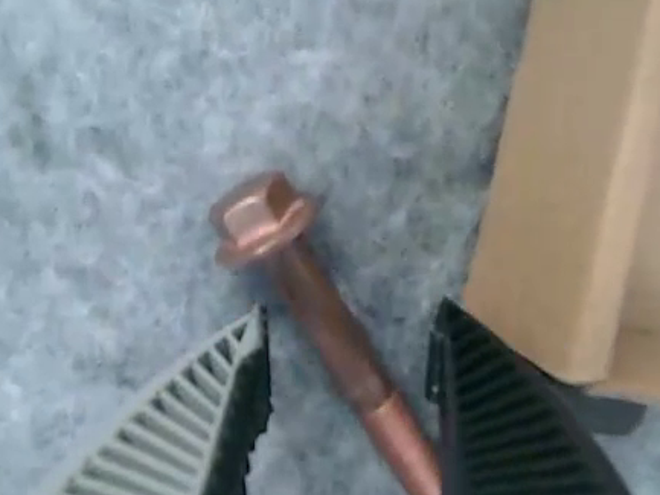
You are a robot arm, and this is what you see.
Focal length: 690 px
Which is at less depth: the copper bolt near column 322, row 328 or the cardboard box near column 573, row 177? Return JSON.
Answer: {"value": "cardboard box"}
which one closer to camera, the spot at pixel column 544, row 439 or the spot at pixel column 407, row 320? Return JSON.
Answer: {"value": "spot at pixel column 544, row 439"}
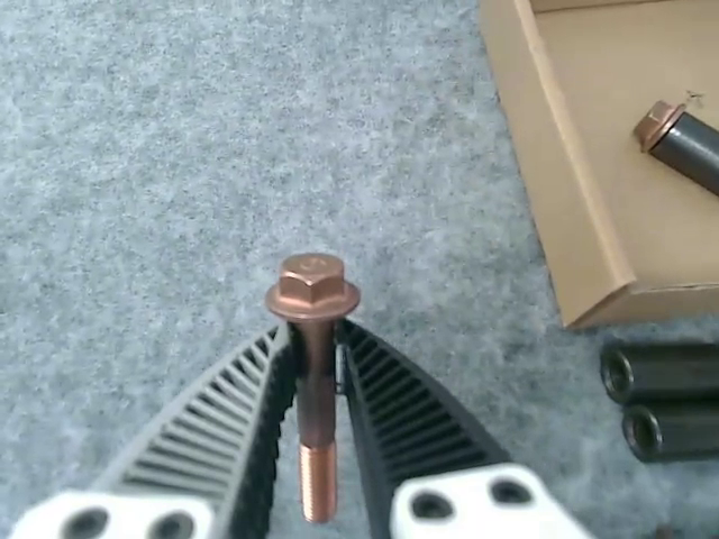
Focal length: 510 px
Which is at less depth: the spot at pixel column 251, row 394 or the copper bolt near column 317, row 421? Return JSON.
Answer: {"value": "spot at pixel column 251, row 394"}
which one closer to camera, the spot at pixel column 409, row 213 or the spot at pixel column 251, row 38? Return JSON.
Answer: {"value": "spot at pixel column 409, row 213"}
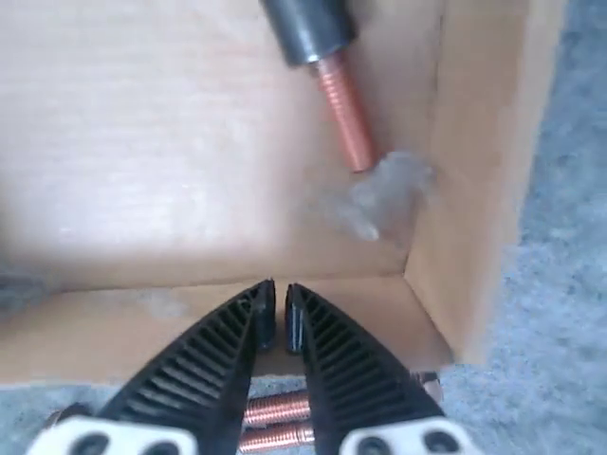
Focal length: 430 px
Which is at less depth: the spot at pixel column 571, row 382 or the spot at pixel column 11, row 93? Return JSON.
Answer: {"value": "spot at pixel column 11, row 93"}
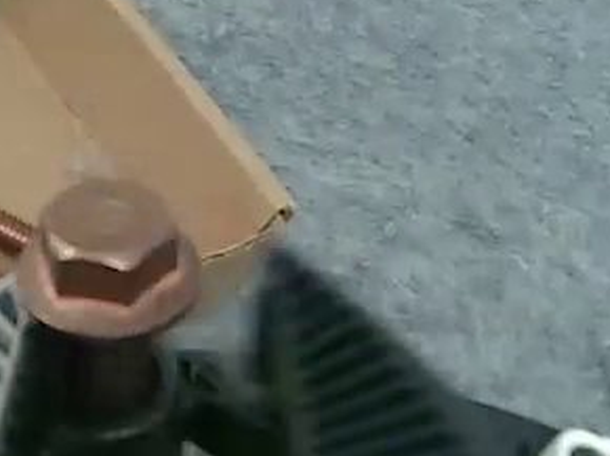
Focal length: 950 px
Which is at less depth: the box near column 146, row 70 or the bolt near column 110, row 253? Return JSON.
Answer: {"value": "bolt"}
